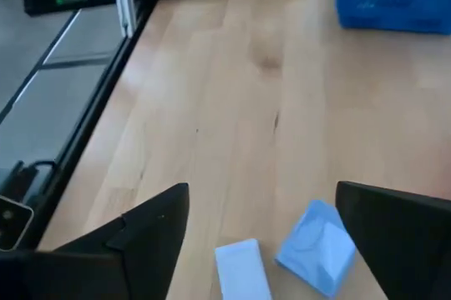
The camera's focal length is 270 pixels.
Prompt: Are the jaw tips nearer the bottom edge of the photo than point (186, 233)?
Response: No

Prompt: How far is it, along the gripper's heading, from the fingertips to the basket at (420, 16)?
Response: 0.234 meters

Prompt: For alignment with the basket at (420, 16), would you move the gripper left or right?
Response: Right

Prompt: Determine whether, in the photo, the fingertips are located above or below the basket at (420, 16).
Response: Below

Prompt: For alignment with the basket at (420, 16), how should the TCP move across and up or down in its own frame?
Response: 0.188 meters to the right, 0.088 meters up

